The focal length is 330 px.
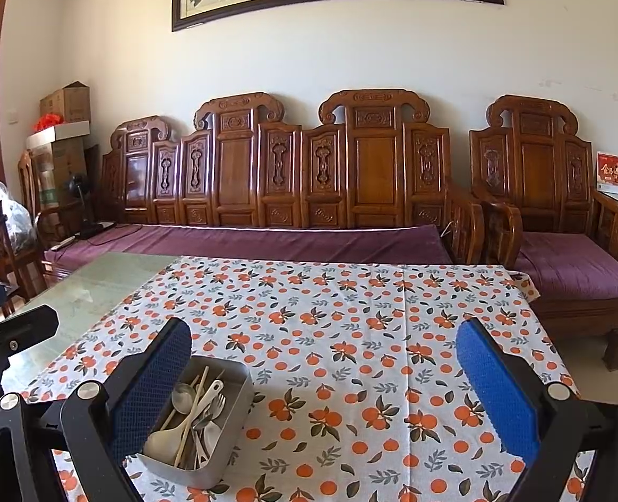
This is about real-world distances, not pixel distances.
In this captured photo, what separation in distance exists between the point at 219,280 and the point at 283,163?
0.873 metres

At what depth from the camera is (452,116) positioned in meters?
1.350

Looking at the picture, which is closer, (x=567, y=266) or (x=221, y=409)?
(x=221, y=409)

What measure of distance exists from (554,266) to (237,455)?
112.2cm

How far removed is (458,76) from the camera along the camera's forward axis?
1.269m

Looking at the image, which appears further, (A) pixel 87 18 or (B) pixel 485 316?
(A) pixel 87 18

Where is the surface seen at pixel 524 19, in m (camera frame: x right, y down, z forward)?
(1.059, -1.131, 1.045)

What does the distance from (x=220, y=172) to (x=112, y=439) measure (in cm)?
170.5

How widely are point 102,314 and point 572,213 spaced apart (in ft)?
6.235

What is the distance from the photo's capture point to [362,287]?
0.777 m

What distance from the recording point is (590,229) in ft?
3.795

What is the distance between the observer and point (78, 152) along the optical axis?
1735mm

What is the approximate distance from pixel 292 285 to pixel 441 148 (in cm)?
100.7

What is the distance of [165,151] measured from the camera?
1723 millimetres

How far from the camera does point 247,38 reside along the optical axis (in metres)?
1.436

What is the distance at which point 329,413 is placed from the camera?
1.450ft

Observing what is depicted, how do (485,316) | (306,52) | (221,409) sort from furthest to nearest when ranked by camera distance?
(306,52) → (485,316) → (221,409)

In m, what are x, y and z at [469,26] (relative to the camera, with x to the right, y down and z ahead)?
(0.763, -1.067, 1.153)

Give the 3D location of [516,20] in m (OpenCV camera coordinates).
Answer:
(1.017, -1.121, 1.062)

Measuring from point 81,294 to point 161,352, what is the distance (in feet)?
3.119

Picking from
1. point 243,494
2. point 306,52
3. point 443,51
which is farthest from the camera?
point 306,52

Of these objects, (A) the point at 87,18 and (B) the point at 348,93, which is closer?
(B) the point at 348,93

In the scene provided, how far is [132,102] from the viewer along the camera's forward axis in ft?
5.649
